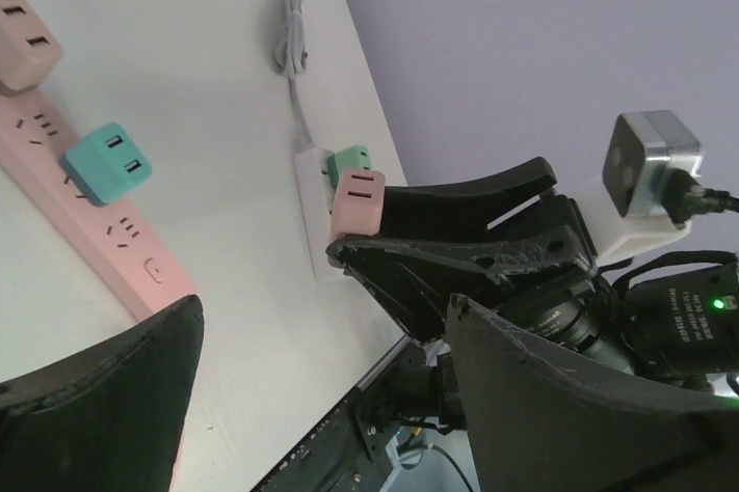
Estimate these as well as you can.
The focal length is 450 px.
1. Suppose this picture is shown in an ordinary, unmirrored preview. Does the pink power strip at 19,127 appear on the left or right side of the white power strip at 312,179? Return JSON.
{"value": "left"}
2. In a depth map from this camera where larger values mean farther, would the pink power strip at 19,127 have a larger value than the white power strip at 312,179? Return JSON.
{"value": "no"}
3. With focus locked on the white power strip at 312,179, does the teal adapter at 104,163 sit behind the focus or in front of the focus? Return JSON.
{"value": "in front of the focus"}
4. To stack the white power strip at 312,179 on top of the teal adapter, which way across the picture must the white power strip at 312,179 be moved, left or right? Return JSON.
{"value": "left"}
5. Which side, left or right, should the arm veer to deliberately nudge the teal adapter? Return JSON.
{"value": "left"}
